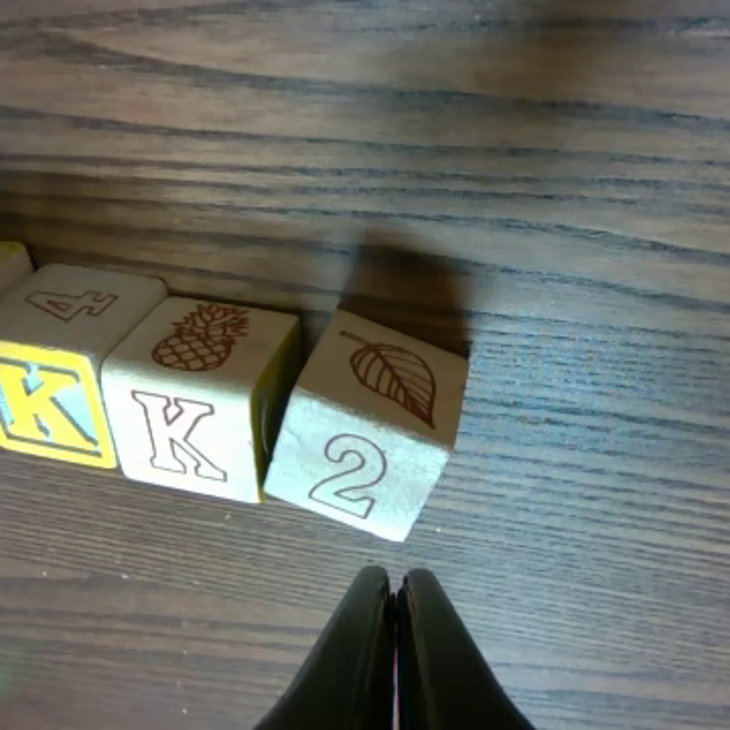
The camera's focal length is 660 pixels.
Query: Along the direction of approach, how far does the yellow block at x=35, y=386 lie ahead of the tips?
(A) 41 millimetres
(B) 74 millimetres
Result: (A)
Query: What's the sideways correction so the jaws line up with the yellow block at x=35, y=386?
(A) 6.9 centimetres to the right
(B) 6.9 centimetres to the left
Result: (B)
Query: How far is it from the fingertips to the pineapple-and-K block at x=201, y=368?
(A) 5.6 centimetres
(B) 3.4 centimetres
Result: (A)
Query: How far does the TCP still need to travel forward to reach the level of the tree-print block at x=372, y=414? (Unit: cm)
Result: 2.9 centimetres.
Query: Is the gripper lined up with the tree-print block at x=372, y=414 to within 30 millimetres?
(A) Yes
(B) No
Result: (A)
